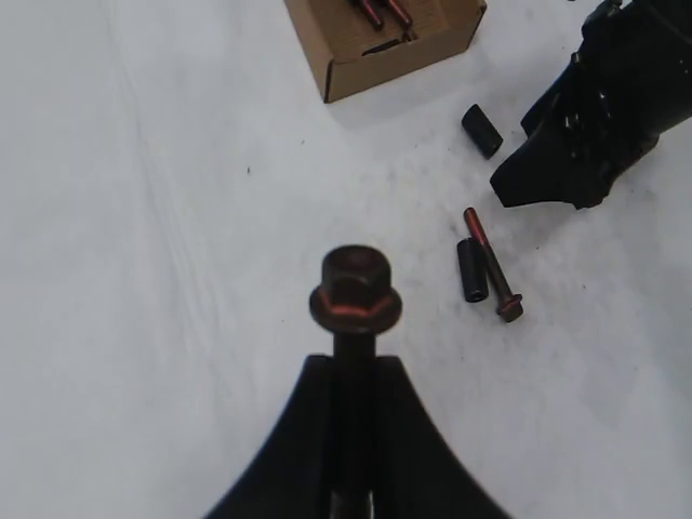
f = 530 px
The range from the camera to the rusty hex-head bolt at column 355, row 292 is 4 inches.
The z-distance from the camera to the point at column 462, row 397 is 13 inches.
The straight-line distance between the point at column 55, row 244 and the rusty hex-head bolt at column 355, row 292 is 12 inches.
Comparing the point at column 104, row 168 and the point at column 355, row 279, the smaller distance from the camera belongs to the point at column 355, row 279.
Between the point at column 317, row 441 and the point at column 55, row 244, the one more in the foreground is the point at column 317, row 441.
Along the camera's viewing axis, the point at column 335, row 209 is 15 inches out.
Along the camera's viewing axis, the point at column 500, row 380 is 14 inches out.
